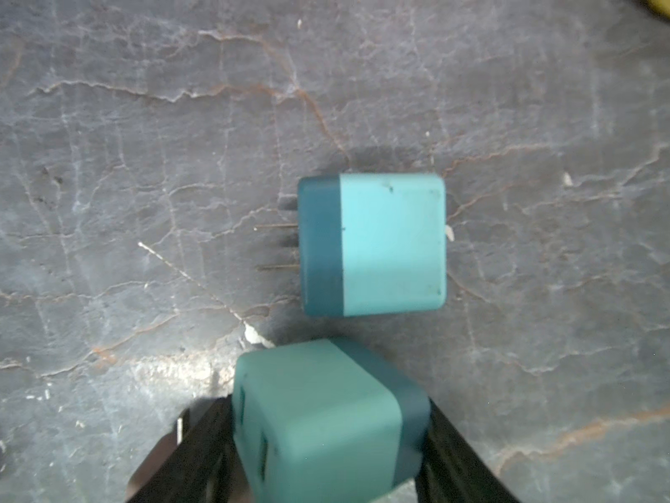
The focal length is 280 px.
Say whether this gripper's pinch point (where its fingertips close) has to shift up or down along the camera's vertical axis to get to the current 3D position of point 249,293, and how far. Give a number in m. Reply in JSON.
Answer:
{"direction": "up", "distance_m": 0.035}

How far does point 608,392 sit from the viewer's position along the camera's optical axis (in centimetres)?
11.8

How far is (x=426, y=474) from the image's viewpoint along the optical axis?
0.246 feet

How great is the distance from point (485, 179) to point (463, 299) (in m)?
0.04

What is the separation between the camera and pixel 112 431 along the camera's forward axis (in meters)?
0.11

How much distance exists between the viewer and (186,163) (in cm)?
10.6

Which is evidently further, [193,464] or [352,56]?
[352,56]

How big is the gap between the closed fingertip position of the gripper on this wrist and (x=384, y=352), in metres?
0.03

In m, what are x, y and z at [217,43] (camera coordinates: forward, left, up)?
(0.103, 0.045, 0.073)

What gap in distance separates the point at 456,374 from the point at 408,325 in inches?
1.07

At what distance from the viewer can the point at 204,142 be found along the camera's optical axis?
10.6 cm

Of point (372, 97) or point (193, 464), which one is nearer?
point (193, 464)

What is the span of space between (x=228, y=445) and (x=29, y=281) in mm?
106

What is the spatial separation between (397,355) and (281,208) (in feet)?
0.23

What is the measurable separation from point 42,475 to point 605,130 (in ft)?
0.85

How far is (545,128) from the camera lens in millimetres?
110

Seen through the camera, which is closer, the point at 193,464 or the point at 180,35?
the point at 193,464

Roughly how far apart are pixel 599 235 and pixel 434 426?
9.7cm

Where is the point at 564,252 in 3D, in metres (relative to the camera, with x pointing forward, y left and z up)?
(0.114, -0.089, 0.000)

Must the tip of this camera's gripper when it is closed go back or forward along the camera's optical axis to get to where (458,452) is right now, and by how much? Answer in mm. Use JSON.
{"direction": "back", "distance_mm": 26}

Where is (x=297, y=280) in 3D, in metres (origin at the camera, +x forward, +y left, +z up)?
(0.111, 0.015, -0.011)

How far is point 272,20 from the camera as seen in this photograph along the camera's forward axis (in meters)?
0.10

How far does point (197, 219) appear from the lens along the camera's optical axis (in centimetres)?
10.8

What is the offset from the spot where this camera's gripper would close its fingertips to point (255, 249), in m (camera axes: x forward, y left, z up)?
(0.014, 0.028, 0.051)

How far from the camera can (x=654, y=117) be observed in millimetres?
111
